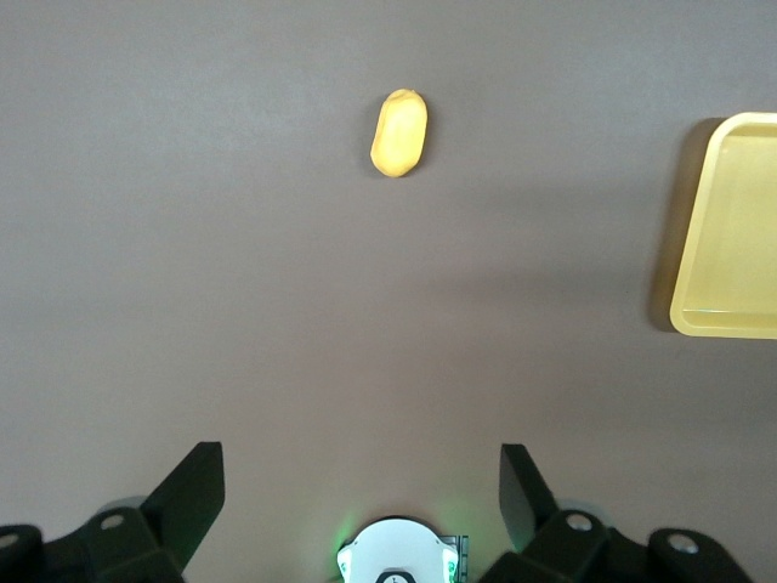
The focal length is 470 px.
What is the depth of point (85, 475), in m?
0.72
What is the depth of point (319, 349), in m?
0.64
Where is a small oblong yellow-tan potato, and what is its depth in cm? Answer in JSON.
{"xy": [397, 145], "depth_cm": 51.2}
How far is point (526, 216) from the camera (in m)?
0.57
